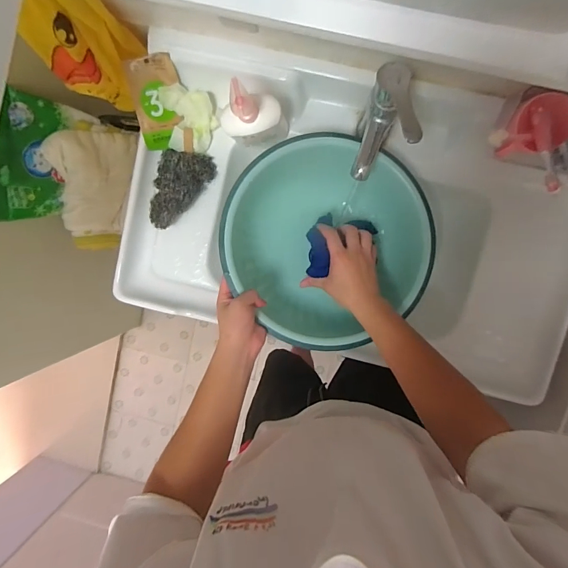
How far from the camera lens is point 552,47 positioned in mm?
307

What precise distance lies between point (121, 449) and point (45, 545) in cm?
38.2

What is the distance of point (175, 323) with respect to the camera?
153.0 centimetres

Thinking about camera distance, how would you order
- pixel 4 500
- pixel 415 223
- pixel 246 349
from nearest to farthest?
pixel 246 349, pixel 415 223, pixel 4 500

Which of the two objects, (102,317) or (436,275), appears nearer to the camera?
(436,275)

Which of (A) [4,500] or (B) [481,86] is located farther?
(A) [4,500]

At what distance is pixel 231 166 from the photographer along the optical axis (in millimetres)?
694

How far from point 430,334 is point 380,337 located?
259mm

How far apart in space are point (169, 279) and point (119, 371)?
3.373 ft

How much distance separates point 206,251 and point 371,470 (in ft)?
1.578

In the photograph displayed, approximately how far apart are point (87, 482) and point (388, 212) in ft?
5.243

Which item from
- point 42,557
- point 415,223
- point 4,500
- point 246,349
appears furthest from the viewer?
point 4,500

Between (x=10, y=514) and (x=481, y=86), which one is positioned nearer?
(x=481, y=86)

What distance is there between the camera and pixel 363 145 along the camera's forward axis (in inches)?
21.88

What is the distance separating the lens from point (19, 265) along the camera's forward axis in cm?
80.1

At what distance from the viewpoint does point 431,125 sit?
0.642 meters

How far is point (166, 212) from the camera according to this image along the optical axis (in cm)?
66.3

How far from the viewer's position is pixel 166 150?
0.676 meters

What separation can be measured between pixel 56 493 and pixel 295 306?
5.617 ft

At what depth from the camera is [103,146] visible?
850 millimetres

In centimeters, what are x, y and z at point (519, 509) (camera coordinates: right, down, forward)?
(18.9, 18.1, 29.5)

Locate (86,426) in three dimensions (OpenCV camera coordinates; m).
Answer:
(-0.832, 0.600, 1.552)

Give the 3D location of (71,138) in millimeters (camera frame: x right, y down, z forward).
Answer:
(-457, -314, 792)
